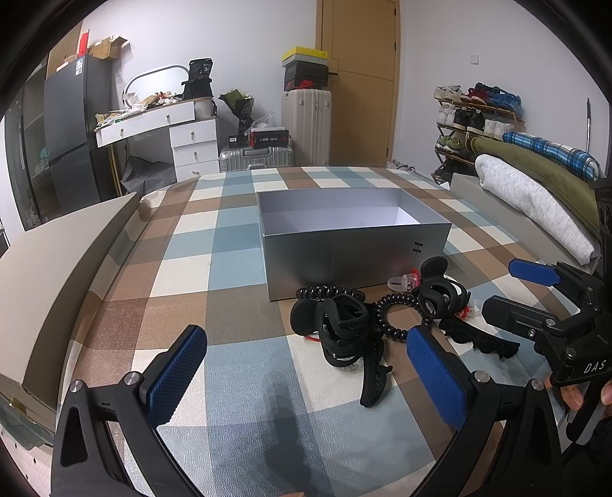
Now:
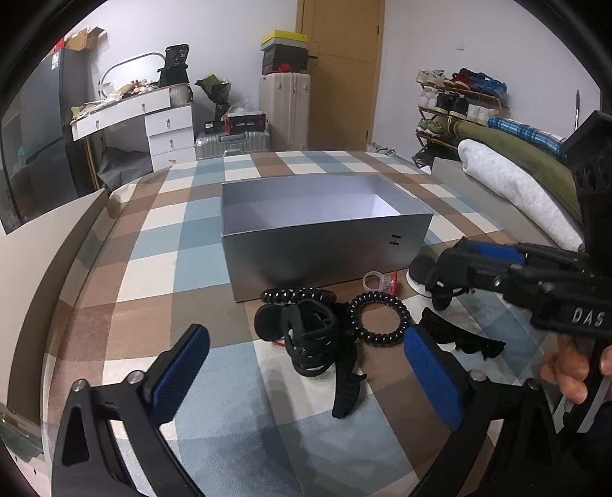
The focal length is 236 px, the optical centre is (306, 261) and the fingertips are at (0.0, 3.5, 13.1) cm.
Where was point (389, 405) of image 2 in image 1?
[412, 397]
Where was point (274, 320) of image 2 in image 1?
[310, 314]
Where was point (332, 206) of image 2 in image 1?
[358, 217]
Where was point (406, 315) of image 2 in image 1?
[427, 316]
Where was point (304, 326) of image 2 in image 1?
[340, 316]
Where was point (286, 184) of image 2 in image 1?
[314, 195]
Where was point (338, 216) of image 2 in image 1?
[365, 223]
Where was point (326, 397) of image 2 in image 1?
[354, 387]
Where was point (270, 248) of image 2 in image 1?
[305, 250]
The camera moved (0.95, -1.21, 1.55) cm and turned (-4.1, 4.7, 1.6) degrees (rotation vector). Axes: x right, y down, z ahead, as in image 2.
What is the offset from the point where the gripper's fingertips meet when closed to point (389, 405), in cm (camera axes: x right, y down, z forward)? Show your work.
Same point in image 1: (412, 397)
Lens distortion: large, but it has little effect on this depth
Corrected for the turn = (412, 397) rotated by (4.1, -4.7, -1.6) degrees = (389, 369)
Parallax in y = 369 - 405 = -36 px
Pixels from centre = 369 - 261 = 108 px
Depth = (focal length * move down - pixels from centre * move ahead) / parallax = (236 * (-1.21) - 108 * 1.55) / (-36) = (-285.56 - 167.4) / (-36) = -452.96 / (-36) = 12.6 cm
Right of the camera ~ 5.4 cm
Down from the camera ~ 9.4 cm
Offset = (right, down, depth) - fingertips = (5.4, 9.4, 12.6) - (0.0, 3.5, 13.1) = (5.4, 5.9, -0.5) cm
If I closed now, would that point be between the fingertips? no
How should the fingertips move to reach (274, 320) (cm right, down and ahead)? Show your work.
Same point in image 1: (310, 314)
Lens distortion: small
Corrected for the turn = (310, 314) rotated by (4.1, -4.7, -1.6) degrees = (292, 297)
Parallax in y = 297 - 320 = -23 px
Pixels from centre = 297 - 261 = 36 px
Depth = (focal length * move down - pixels from centre * move ahead) / parallax = (236 * (-1.21) - 36 * 1.55) / (-23) = (-285.56 - 55.8) / (-23) = -341.36 / (-23) = 14.8 cm
Right of the camera = (x - centre x) * depth / focal length = (274 - 306) * 14.8 / 236 = -2.0 cm
Down from the camera = (y - centre y) * depth / focal length = (320 - 261) * 14.8 / 236 = 3.7 cm
Offset = (right, down, depth) - fingertips = (-2.0, 3.7, 14.8) - (0.0, 3.5, 13.1) = (-2.0, 0.2, 1.7) cm
If I closed now, would that point be between the fingertips? no
